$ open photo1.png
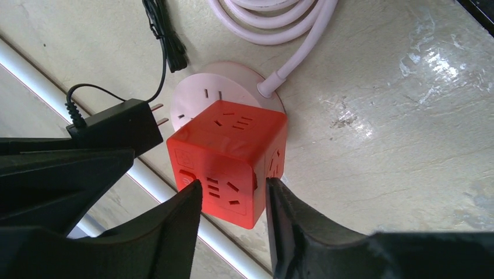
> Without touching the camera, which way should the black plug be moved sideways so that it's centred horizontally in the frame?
right
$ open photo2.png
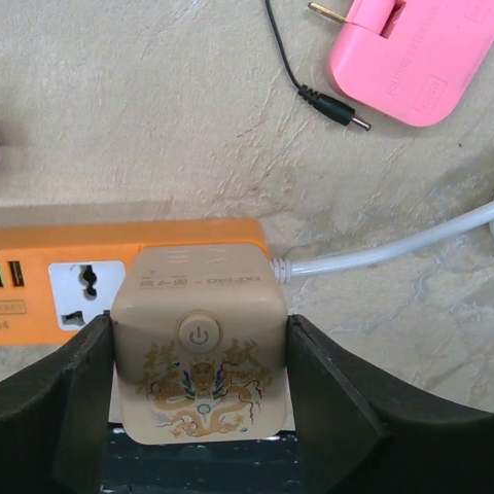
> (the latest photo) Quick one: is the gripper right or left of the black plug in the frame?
left
